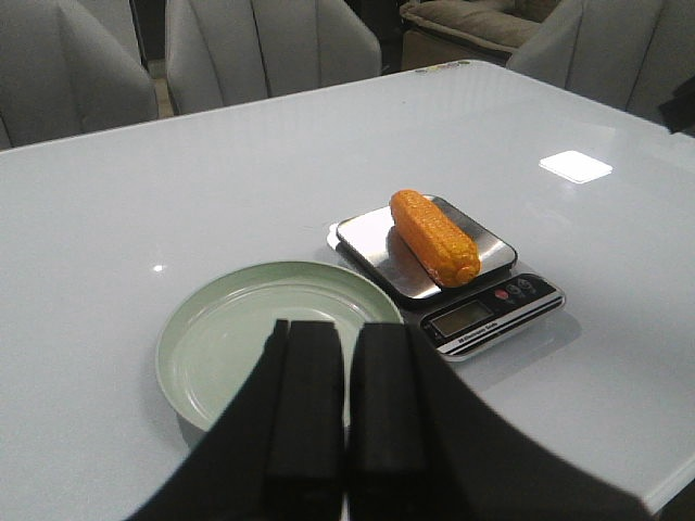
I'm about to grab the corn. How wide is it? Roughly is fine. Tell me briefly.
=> The real width of the corn is roughly 45mm.
